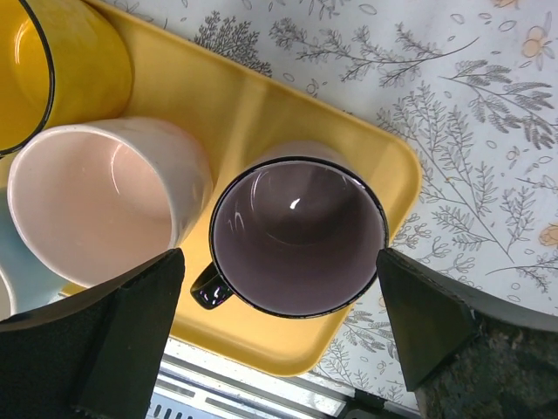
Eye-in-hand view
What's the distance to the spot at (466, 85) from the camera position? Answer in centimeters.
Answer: From the viewpoint of this photo, the spot at (466, 85) is 22 cm away.
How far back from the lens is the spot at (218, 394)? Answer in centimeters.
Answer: Along the camera's viewing axis, the spot at (218, 394) is 32 cm out.
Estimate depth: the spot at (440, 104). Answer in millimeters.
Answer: The distance between the lens and the spot at (440, 104) is 226 mm.
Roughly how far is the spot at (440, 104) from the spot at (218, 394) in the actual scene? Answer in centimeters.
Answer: The direct distance between the spot at (440, 104) and the spot at (218, 394) works out to 31 cm.
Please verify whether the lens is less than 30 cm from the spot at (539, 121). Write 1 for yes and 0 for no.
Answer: 1
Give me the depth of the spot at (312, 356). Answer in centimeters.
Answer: The spot at (312, 356) appears at a camera distance of 29 cm.
